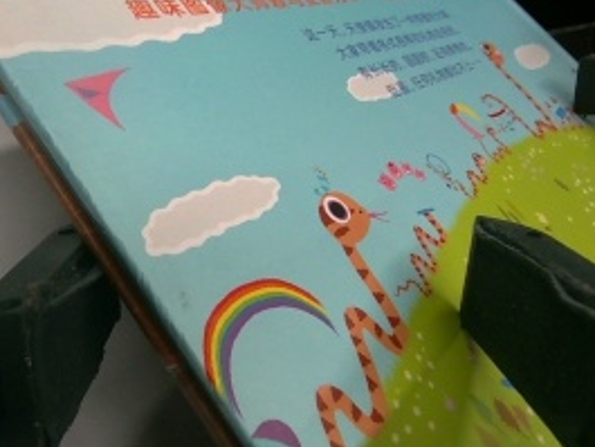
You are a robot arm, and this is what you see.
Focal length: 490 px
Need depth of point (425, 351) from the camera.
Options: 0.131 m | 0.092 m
0.092 m
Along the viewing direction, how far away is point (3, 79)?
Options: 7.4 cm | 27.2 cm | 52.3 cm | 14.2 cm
7.4 cm
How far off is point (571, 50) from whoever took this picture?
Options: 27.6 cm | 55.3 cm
27.6 cm
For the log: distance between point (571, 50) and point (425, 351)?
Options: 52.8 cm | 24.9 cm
24.9 cm
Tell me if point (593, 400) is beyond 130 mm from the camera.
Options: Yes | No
No
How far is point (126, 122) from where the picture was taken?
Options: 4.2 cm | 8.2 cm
8.2 cm
